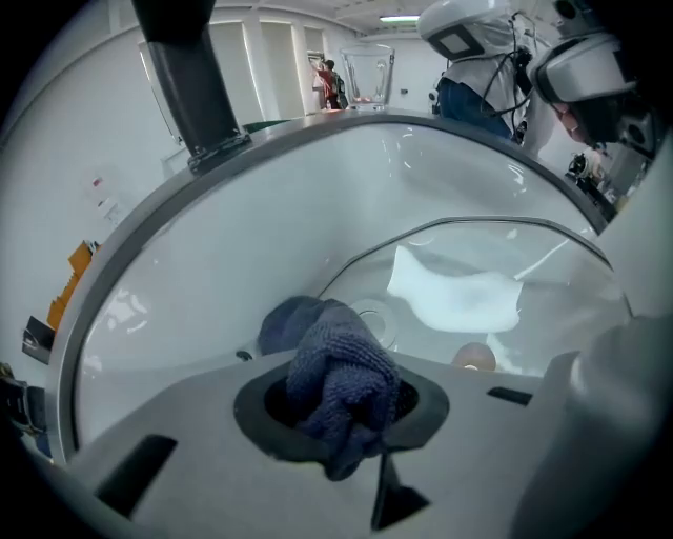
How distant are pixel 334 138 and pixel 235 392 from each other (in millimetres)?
205

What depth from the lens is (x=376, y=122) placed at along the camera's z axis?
0.160 m

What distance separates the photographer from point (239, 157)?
86 mm

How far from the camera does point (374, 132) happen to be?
160mm

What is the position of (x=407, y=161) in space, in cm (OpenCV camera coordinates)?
(10.3, -15.1, 18.8)

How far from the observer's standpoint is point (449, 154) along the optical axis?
0.156 metres

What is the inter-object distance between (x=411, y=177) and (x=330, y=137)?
0.134 m

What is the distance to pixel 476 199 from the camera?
0.164 m

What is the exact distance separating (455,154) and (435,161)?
0.029 meters

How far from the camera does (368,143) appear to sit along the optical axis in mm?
163

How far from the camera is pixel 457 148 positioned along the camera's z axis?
0.145 metres

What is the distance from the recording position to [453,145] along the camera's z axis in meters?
0.146

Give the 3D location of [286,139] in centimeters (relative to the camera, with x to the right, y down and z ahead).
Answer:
(-3.9, -10.4, 10.4)
